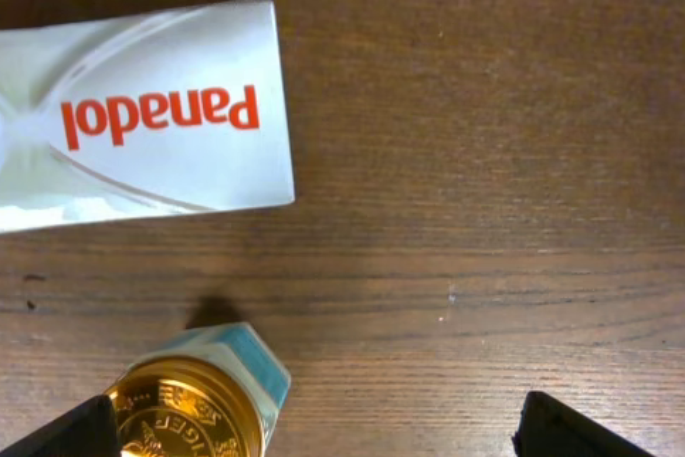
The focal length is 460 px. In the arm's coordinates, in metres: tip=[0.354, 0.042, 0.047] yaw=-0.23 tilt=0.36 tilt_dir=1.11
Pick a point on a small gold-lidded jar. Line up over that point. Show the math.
Small gold-lidded jar: at (197, 396)
Going straight down, the gripper lands at: (304, 338)
Error right in the image ≈ -0.025 m
Error up in the image ≈ 0.002 m
Image right, in the arm's axes = (cos(yaw), sin(yaw)) = (cos(-0.23), sin(-0.23)) = (0.974, -0.228)
Image up, in the arm's axes = (-sin(yaw), cos(yaw)) = (0.228, 0.974)
Move = error right · image right + error up · image up = -0.025 · (0.974, -0.228) + 0.002 · (0.228, 0.974) = (-0.024, 0.008) m
Target = tip + move = (0.354, 0.042) + (-0.024, 0.008) = (0.330, 0.050) m
Distance to move = √((-0.024)² + 0.008²) = 0.025 m
Lined up before moving (within 0.02 m)? 0.025 ≥ 0.02, so no
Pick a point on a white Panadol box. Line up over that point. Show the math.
White Panadol box: at (109, 119)
Going straight down, the gripper lands at: (304, 338)
Error right in the image ≈ -0.050 m
Error up in the image ≈ 0.064 m
Image right, in the arm's axes = (cos(yaw), sin(yaw)) = (cos(-0.23), sin(-0.23)) = (0.974, -0.228)
Image up, in the arm's axes = (-sin(yaw), cos(yaw)) = (0.228, 0.974)
Move = error right · image right + error up · image up = -0.050 · (0.974, -0.228) + 0.064 · (0.228, 0.974) = (-0.034, 0.074) m
Target = tip + move = (0.354, 0.042) + (-0.034, 0.074) = (0.320, 0.116) m
Distance to move = √((-0.034)² + 0.074²) = 0.081 m
Lined up before moving (within 0.02 m)? 0.081 ≥ 0.02, so no
